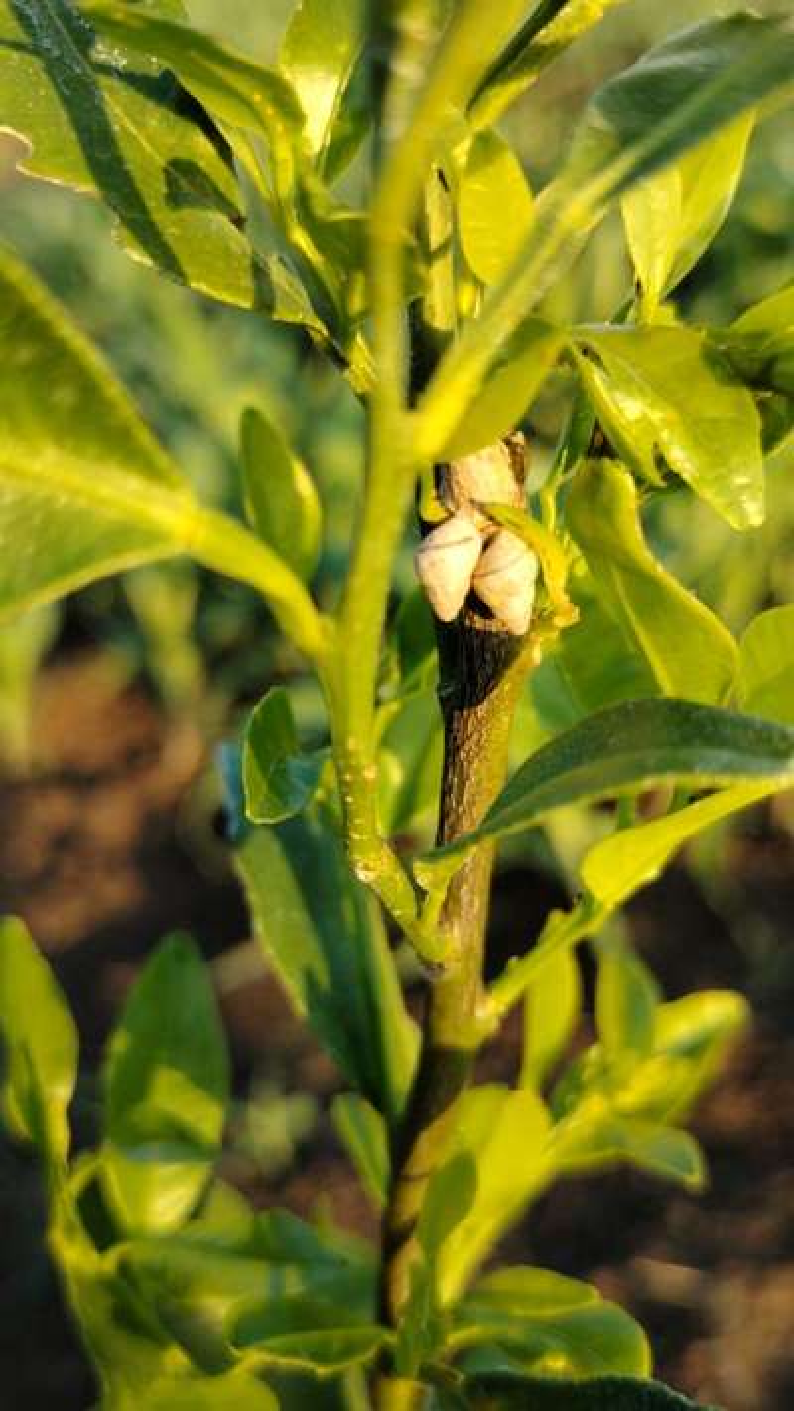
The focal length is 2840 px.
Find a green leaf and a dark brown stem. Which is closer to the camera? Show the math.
Green leaf: pixel (332, 953), depth ~ 39.0 cm
Dark brown stem: pixel (465, 911), depth ~ 31.1 cm
Comparison: 31.1 < 39.0
Closer: dark brown stem
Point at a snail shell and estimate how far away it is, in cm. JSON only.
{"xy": [449, 564], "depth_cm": 26.9}
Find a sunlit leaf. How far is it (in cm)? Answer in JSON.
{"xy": [163, 1092], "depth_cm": 38.9}
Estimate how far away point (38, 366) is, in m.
0.247
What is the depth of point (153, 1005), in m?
0.394
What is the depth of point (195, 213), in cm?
28.6
